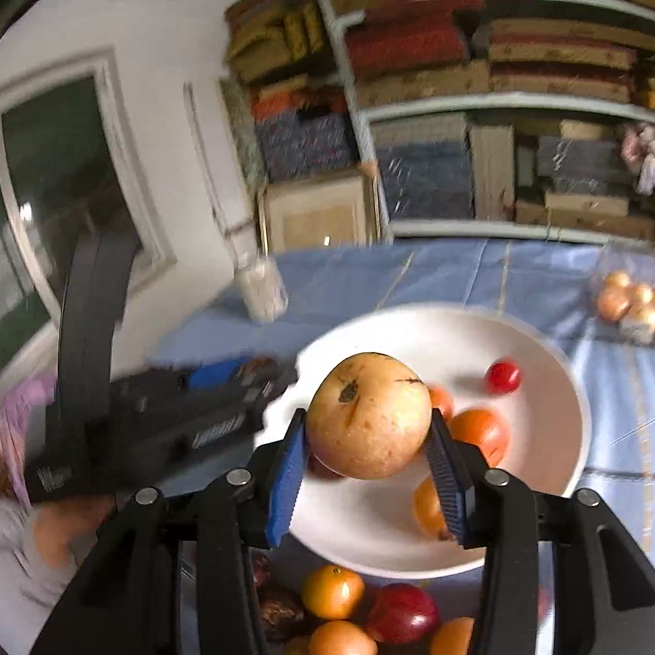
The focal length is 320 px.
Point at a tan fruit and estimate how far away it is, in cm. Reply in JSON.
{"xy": [369, 412], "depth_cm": 9.7}
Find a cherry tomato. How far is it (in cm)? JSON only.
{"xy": [504, 375], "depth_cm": 23.7}
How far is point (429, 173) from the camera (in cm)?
114.7
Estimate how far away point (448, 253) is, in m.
0.50
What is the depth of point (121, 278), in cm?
9.5
